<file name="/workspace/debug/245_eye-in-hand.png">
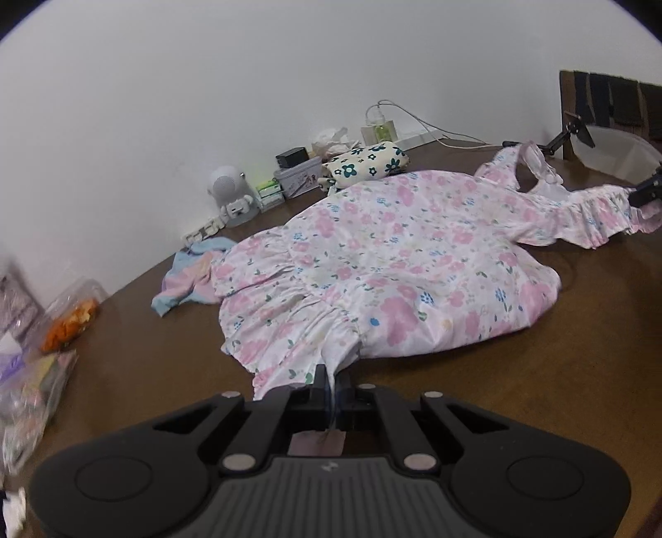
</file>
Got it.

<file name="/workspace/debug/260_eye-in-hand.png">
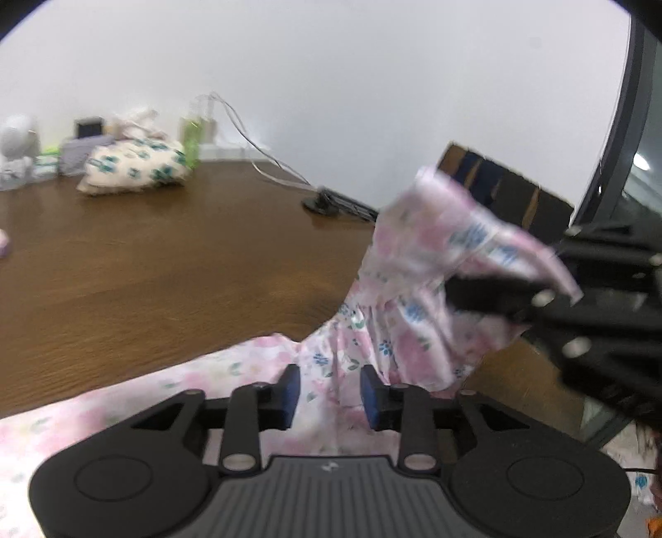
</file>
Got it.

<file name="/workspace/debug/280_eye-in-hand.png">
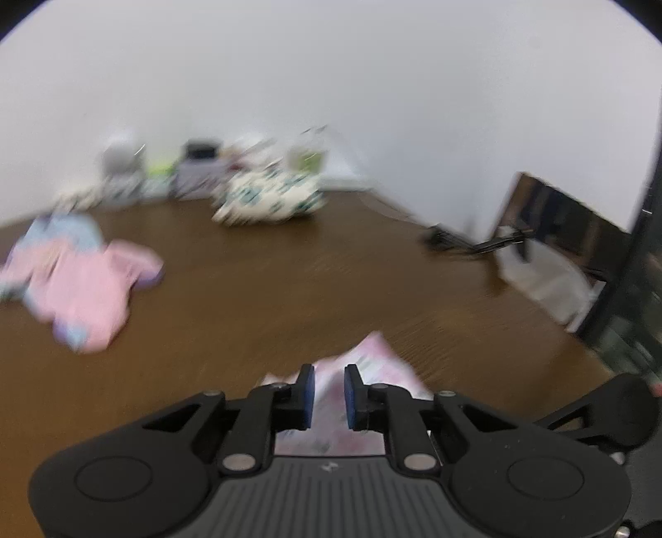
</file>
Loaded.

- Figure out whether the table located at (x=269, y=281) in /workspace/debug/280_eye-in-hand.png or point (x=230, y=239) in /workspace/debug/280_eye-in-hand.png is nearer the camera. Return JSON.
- {"estimate": "table located at (x=269, y=281) in /workspace/debug/280_eye-in-hand.png"}
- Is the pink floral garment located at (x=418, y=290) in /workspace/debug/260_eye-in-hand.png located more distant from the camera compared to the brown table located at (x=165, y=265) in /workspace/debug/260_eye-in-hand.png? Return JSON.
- {"estimate": false}
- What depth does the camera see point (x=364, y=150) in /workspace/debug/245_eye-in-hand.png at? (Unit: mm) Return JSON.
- {"estimate_mm": 534}
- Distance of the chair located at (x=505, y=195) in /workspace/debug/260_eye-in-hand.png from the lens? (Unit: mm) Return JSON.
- {"estimate_mm": 662}
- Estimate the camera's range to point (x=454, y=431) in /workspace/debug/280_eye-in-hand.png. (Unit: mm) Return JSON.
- {"estimate_mm": 74}
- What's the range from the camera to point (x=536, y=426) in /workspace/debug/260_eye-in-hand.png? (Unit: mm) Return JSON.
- {"estimate_mm": 63}
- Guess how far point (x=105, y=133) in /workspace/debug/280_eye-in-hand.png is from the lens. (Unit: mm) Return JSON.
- {"estimate_mm": 385}
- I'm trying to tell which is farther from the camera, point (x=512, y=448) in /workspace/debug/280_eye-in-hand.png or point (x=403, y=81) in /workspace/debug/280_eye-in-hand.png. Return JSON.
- {"estimate": "point (x=403, y=81) in /workspace/debug/280_eye-in-hand.png"}
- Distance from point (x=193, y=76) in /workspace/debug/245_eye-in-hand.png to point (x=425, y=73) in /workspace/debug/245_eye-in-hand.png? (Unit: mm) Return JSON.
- {"estimate_mm": 589}
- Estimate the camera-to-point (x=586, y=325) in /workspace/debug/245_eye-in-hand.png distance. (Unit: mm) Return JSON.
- {"estimate_mm": 178}
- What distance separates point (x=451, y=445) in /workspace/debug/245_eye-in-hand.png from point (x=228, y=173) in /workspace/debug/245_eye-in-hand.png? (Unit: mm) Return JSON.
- {"estimate_mm": 640}
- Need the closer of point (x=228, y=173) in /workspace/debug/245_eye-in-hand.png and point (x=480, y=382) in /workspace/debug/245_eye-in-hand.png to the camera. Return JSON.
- {"estimate": "point (x=480, y=382) in /workspace/debug/245_eye-in-hand.png"}
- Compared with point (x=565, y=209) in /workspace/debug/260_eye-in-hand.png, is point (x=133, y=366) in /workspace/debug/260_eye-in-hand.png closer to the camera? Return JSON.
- {"estimate": true}
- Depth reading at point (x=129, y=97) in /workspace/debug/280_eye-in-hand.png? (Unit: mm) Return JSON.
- {"estimate_mm": 370}
